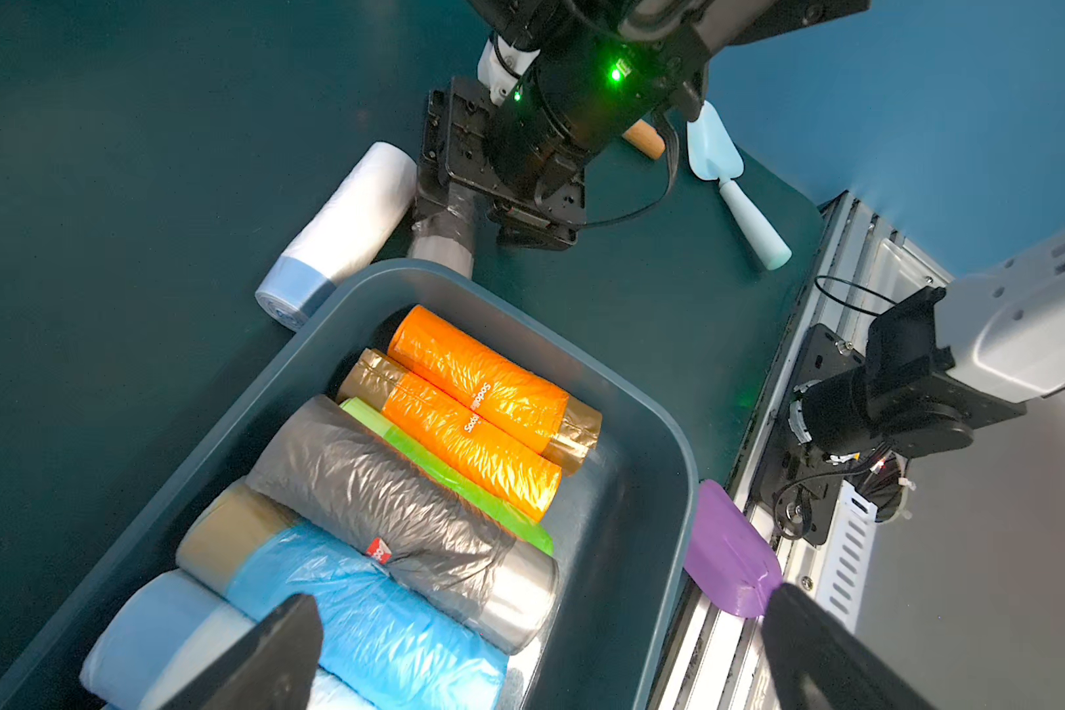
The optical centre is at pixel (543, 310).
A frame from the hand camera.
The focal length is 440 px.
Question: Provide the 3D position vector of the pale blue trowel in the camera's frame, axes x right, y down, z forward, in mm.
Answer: (192, -207, 492)

